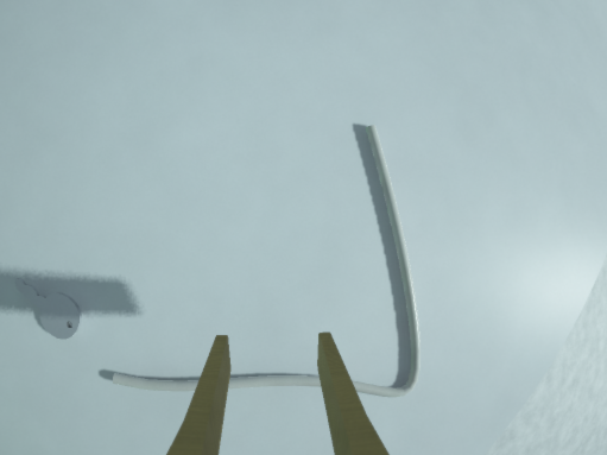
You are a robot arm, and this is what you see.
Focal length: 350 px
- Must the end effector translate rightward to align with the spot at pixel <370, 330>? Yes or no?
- Yes.
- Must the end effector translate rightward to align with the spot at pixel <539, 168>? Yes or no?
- Yes.
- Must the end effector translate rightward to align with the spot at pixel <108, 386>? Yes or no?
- No.
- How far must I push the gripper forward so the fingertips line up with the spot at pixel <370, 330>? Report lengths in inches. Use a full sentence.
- In the gripper's forward direction, the gap from the tips to the spot at pixel <370, 330> measures 2.1 inches.
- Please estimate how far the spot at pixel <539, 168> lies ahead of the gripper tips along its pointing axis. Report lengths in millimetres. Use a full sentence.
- Along where the gripper points, the separation between its tips and the spot at pixel <539, 168> is 101 millimetres.
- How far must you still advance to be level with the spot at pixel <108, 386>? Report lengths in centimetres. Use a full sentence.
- To be level with the spot at pixel <108, 386>, the gripper must still advance 2.6 centimetres.
